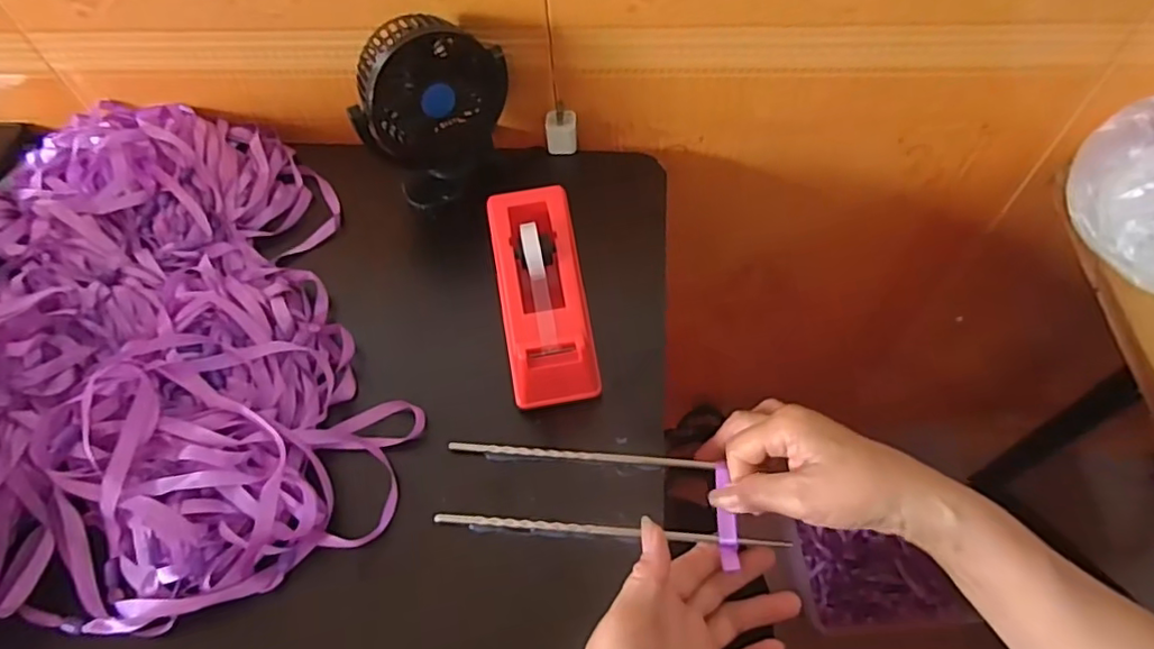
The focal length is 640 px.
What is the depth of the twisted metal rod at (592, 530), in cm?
40.7
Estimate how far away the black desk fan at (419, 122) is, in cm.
52.6
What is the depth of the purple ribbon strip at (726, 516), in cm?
40.5
